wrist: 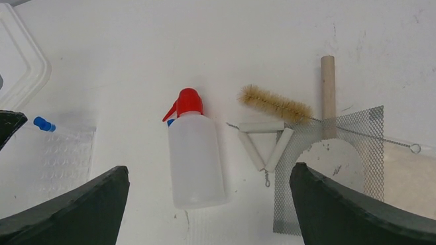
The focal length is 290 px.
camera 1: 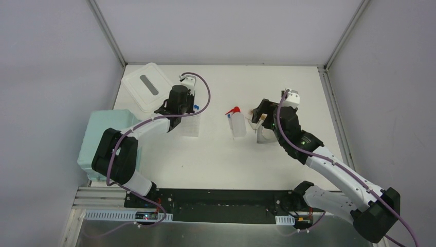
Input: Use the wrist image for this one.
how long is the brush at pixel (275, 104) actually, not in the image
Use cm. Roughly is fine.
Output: 9
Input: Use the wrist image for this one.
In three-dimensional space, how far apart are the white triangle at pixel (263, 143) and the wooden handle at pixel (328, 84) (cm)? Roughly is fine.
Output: 10
